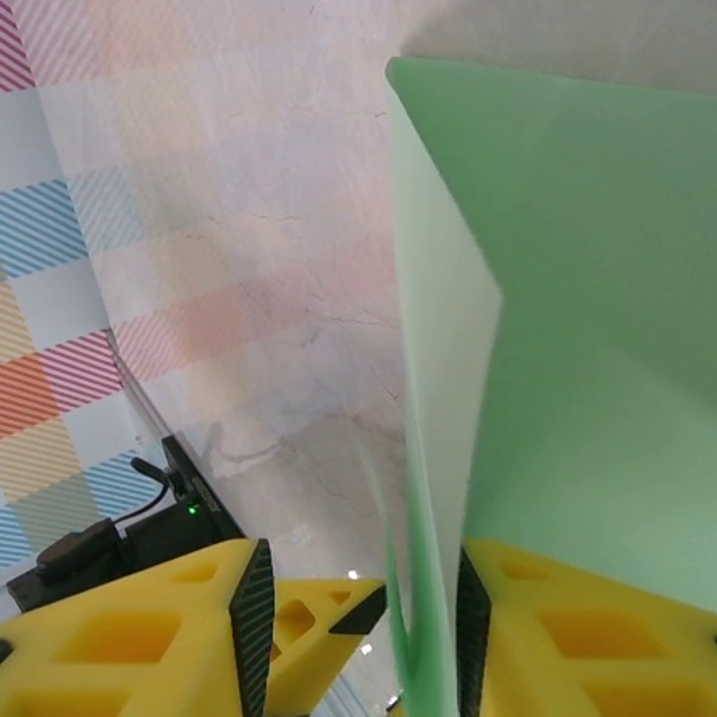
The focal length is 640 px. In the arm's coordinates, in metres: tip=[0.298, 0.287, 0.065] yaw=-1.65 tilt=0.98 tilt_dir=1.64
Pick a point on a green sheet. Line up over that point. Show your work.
Green sheet: pixel (654, 402)
Going straight down, the gripper lands at: (579, 438)
Error right in the image ≈ 0.011 m
Error up in the image ≈ 0.015 m
Image right, in the arm's axes = (cos(yaw), sin(yaw)) = (cos(-1.65), sin(-1.65)) = (-0.079, -0.997)
Image up, in the arm's axes = (-sin(yaw), cos(yaw)) = (0.997, -0.079)
Move = error right × image right + error up × image up = 0.011 × (-0.079, -0.997) + 0.015 × (0.997, -0.079) = (0.014, -0.012) m
New position = tip + move = (0.298, 0.287) + (0.014, -0.012) = (0.312, 0.275) m
Distance to move = √(0.014² + (-0.012)²) = 0.018 m
Lined up already (within 0.02 m)? 0.018 < 0.02, so yes
